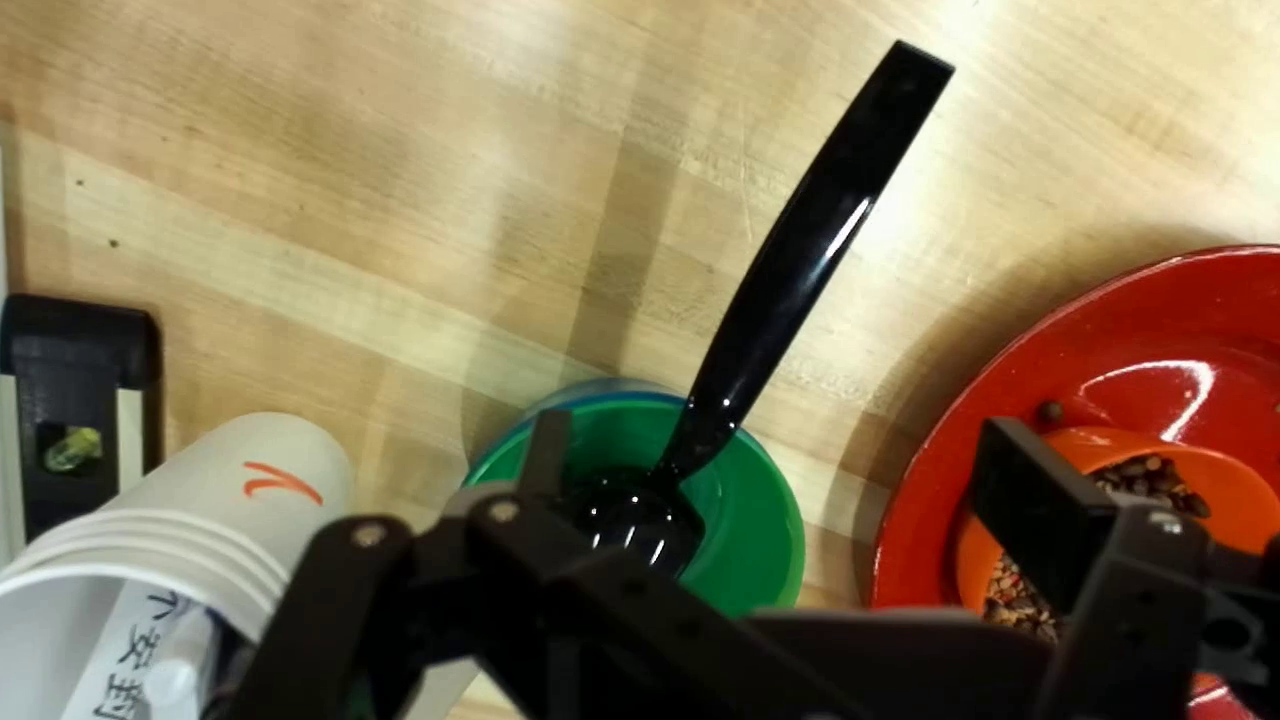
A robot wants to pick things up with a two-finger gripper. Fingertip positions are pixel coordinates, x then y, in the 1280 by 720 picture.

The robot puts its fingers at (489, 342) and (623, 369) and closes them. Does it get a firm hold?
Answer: No

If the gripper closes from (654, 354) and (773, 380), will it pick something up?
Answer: Yes

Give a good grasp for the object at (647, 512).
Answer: [[661, 327], [790, 357]]

